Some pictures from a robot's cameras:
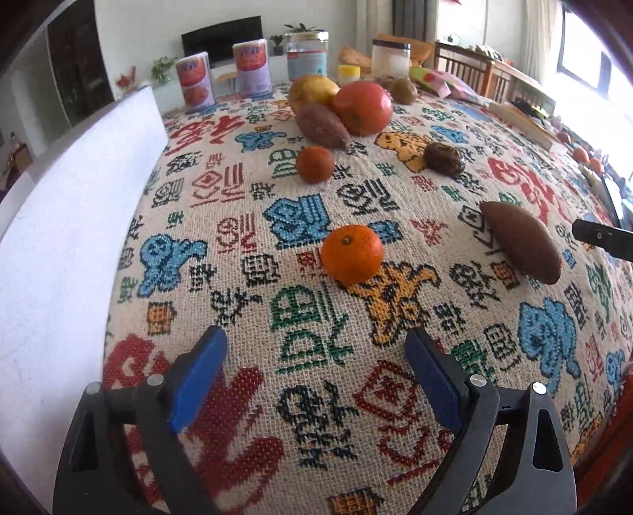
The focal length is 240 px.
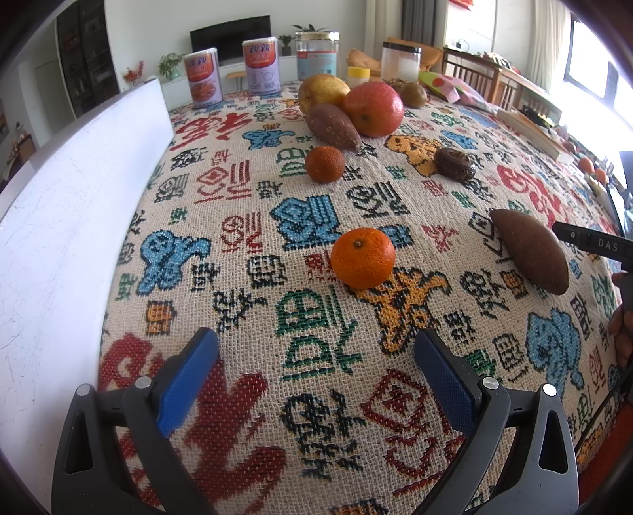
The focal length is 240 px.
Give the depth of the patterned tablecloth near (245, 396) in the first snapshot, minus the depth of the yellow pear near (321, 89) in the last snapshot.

-5.1 inches

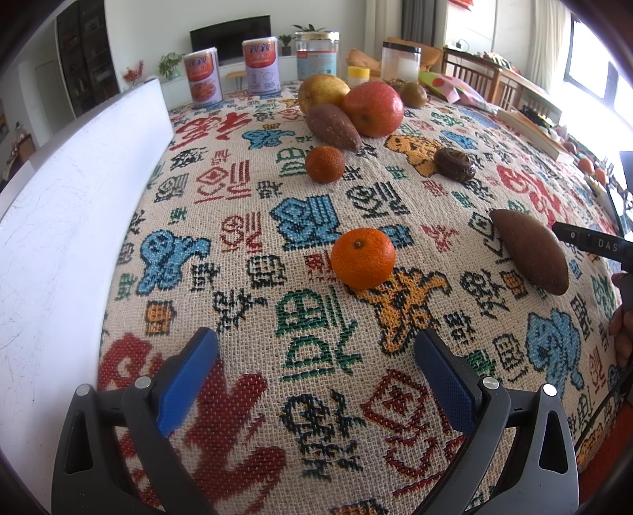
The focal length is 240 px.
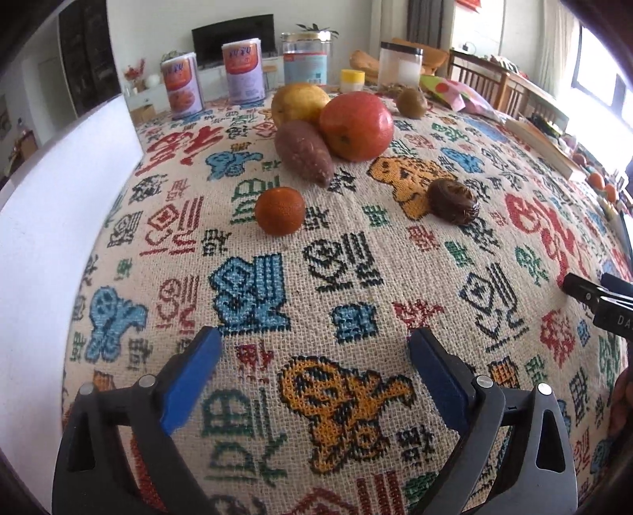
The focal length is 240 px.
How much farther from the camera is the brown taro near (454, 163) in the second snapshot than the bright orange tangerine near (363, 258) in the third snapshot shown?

2.8 inches

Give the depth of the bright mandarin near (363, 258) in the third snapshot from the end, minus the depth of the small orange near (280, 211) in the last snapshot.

-0.9 inches

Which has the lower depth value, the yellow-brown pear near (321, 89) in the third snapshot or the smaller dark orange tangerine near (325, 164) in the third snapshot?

the smaller dark orange tangerine

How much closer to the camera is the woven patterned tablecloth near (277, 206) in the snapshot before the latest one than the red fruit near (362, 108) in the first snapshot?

1.5 inches

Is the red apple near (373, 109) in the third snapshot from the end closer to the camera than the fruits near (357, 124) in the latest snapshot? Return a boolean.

false

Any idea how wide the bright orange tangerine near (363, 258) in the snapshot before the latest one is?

1.3 inches

